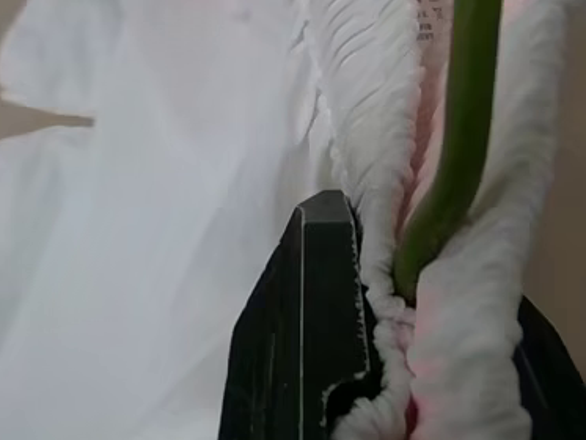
I want to know how far the spot at <349, 3> is from the camera. Use mm.

94 millimeters.

Give me the range from the camera to the spot at <355, 219>. Use mm.

75 millimeters.

Could you check which is nearer to the camera, the spot at <5, 216> or the spot at <382, 91>?

The spot at <382, 91>.

The spot at <401, 388> is how far from the camera, in mm?

63 millimeters.

How far off is the spot at <362, 289> from whoever took this picture, in mm?

67 millimeters.

Say the depth of the spot at <398, 370>. Use mm.

63 millimeters.

